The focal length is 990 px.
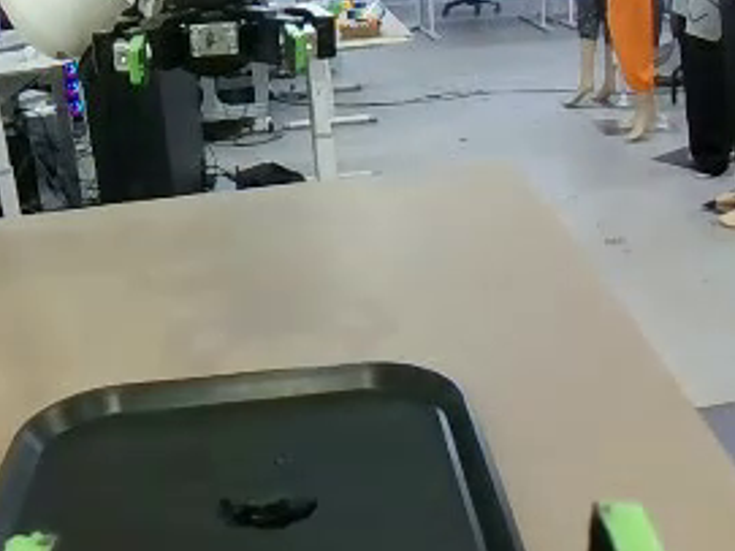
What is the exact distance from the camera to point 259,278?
75.3cm

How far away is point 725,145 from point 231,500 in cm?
362.3

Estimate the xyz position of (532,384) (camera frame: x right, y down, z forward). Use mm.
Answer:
(96, 62, 562)

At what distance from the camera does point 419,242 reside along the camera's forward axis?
0.790 metres

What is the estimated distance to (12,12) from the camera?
0.724m

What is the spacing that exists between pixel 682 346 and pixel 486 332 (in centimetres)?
197.8

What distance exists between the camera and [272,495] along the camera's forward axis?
1.569 ft

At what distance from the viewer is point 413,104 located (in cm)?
518.5

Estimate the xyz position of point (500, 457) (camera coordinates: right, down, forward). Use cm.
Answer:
(6.9, 9.2, 49.5)

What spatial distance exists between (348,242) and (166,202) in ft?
0.786

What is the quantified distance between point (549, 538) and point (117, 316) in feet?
1.308

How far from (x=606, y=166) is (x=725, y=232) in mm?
827

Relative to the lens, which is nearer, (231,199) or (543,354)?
(543,354)

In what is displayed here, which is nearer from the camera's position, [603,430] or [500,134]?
[603,430]

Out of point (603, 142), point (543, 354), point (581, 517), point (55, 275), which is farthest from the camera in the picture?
point (603, 142)

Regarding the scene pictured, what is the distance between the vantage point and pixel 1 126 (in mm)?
3102

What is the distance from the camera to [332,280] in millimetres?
730

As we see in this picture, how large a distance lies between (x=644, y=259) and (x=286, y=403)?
260.0 centimetres

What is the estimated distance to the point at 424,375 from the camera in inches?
21.92

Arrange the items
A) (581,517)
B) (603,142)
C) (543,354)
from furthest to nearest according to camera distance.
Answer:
(603,142), (543,354), (581,517)

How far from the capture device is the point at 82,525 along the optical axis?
0.467 m

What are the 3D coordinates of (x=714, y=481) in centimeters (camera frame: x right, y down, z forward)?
(16.8, 9.9, 45.1)

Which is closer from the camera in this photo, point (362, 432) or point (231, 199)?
point (362, 432)
